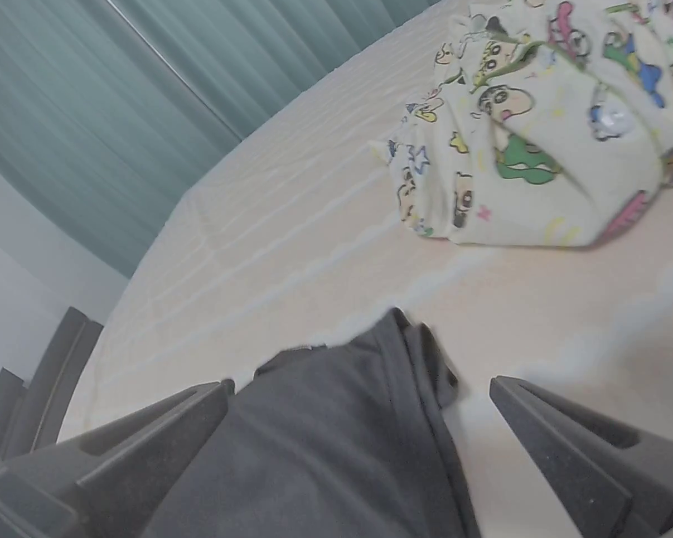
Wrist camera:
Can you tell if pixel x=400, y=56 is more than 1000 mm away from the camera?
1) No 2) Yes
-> 1
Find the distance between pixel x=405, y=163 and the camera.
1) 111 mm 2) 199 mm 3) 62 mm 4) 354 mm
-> 2
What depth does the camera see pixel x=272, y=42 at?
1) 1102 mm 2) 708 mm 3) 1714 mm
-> 1
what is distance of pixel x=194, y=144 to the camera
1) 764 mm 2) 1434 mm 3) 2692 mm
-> 2
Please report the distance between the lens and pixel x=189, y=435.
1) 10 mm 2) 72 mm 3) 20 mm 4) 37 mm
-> 2
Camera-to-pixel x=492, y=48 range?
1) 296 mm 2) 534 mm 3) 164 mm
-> 3
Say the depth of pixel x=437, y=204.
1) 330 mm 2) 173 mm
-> 2
